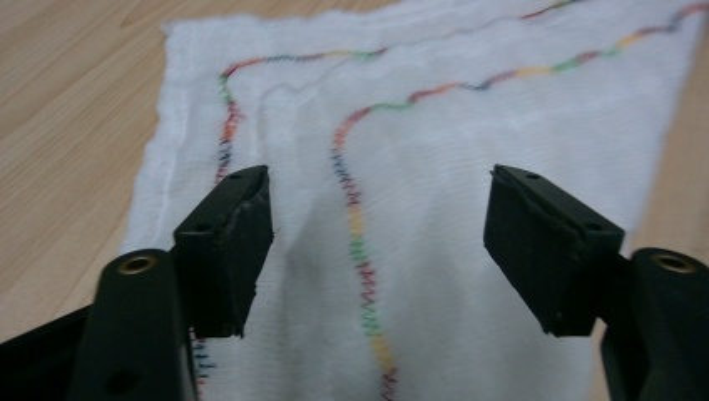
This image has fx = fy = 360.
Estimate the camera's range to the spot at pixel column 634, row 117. 0.157 metres
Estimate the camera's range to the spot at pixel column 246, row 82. 0.160 metres
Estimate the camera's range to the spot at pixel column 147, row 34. 0.171 metres
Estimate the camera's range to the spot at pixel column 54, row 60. 0.163 metres
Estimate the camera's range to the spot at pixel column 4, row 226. 0.131 metres
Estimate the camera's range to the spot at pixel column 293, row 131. 0.133 metres
